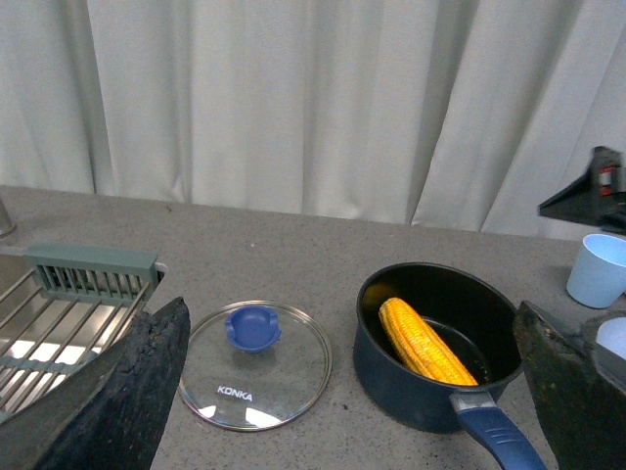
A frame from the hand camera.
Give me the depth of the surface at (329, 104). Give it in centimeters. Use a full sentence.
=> Measured from the camera, the surface at (329, 104) is 60.6 centimeters away.
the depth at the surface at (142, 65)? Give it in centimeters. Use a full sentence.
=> The estimated depth of the surface at (142, 65) from the camera is 58.6 centimeters.
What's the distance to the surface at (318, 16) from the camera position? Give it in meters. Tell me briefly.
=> The surface at (318, 16) sits 0.540 meters from the camera.
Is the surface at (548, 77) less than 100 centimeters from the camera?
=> Yep
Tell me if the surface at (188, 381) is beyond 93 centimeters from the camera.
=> Nope
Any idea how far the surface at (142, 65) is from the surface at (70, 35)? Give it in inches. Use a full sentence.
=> The direct distance between the surface at (142, 65) and the surface at (70, 35) works out to 4.9 inches.
